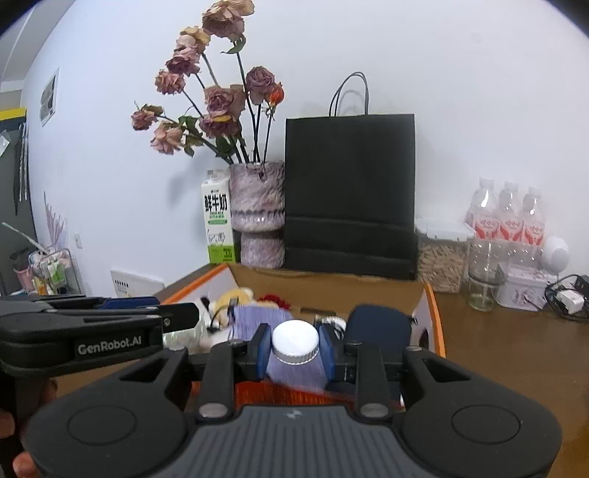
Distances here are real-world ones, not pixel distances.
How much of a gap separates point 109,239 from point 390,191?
1.215 meters

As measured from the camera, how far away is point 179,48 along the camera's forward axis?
0.372 metres

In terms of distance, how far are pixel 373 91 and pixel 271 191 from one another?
1.061 ft

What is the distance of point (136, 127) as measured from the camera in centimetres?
51.9

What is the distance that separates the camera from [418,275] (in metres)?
0.495

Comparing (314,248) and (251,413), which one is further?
(314,248)

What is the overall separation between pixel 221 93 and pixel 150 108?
250mm

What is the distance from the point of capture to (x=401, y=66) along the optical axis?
447 millimetres

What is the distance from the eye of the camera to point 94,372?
293 millimetres

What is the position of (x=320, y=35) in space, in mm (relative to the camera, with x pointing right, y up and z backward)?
(60, 550, -478)

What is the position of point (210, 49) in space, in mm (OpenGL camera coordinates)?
(-248, 630, -584)

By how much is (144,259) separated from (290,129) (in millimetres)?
821

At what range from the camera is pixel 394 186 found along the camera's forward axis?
44.7 cm

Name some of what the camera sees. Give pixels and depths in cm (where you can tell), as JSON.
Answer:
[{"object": "brown wooden table", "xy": [508, 353], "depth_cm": 29.2}, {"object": "plain white wall", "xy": [460, 92], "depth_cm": 41.7}, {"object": "dark panel", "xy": [15, 206]}]

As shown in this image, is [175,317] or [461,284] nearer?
[175,317]

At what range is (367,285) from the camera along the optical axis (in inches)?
15.62

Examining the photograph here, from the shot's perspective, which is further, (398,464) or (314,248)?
(314,248)

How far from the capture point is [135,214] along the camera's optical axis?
93.0 centimetres
